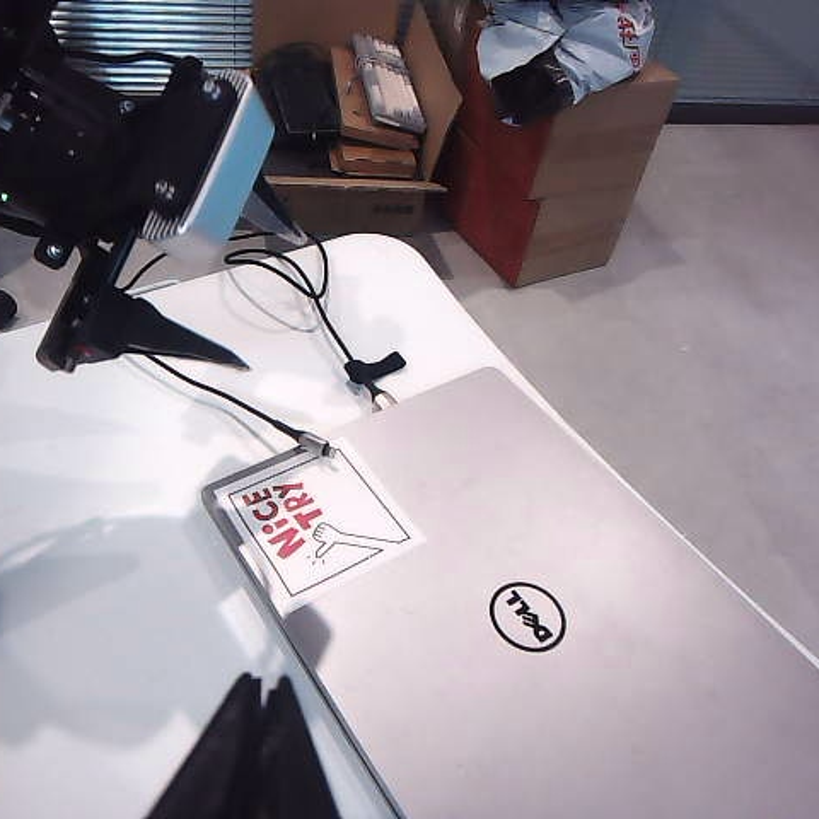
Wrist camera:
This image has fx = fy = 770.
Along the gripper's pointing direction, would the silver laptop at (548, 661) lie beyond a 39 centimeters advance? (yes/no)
no
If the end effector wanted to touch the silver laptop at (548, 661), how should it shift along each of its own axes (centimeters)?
right 11.1 centimeters; down 23.7 centimeters; forward 21.2 centimeters
